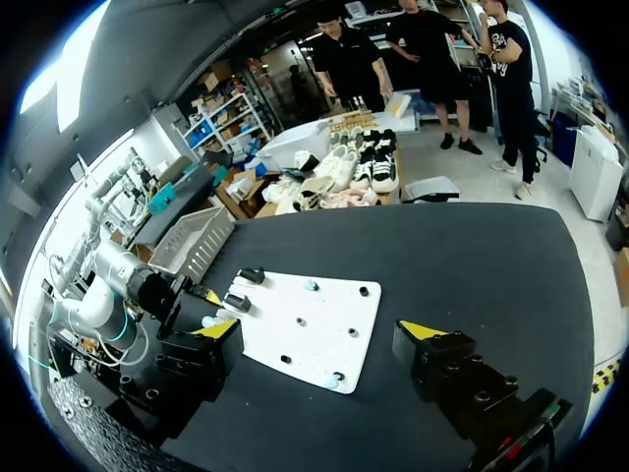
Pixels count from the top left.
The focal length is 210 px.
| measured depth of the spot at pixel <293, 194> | 1.014 metres |
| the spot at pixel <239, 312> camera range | 0.351 metres |
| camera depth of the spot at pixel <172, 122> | 3.273 metres |
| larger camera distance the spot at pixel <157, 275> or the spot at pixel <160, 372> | the spot at pixel <157, 275> |
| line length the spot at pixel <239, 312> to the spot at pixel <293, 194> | 0.767 metres |
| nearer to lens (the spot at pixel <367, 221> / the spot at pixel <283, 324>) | the spot at pixel <283, 324> |
